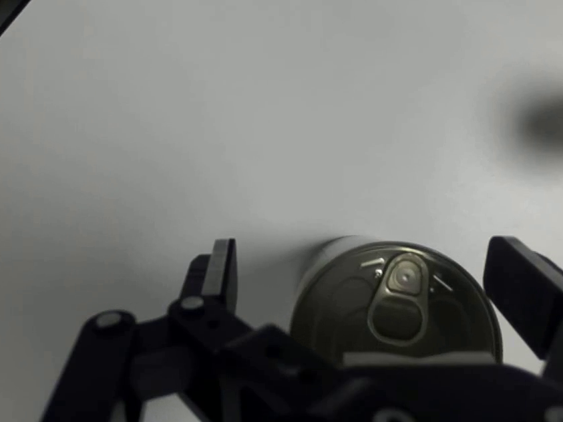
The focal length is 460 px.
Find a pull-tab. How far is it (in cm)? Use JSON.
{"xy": [399, 302], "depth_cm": 16.3}
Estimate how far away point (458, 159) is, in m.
0.267
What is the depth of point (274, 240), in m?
0.272
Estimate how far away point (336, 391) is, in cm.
7.8
